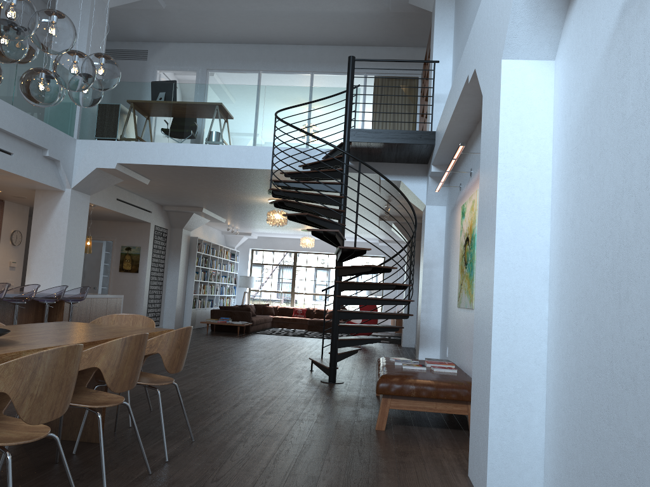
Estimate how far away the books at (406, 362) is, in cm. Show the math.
Edges: (394, 361), (418, 362)
Real span ≈ 24.8 cm
Span in pixels = √((418 - 394)² + (362 - 361)²) = 24 px
Focal length ≈ 560 px
Distance from the camera = focal length · real span / span in pixels = 560 · 24.8 / 24 = 578.7 cm
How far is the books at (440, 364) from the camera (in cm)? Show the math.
Edges: (424, 363), (455, 364)
Real span ≈ 31.0 cm
Span in pixels = √((455 - 424)² + (364 - 363)²) = 31 px
Distance from the camera = focal length · real span / span in pixels = 560 · 31.0 / 31 = 560.0 cm
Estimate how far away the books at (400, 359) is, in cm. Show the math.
Edges: (389, 358), (411, 360)
Real span ≈ 24.3 cm
Span in pixels = √((411 - 389)² + (360 - 358)²) = 22 px
Distance from the camera = focal length · real span / span in pixels = 560 · 24.3 / 22 = 618.5 cm
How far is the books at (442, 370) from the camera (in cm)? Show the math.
Edges: (430, 369), (457, 372)
Real span ≈ 25.9 cm
Span in pixels = √((457 - 430)² + (372 - 369)²) = 27 px
Distance from the camera = focal length · real span / span in pixels = 560 · 25.9 / 27 = 537.2 cm
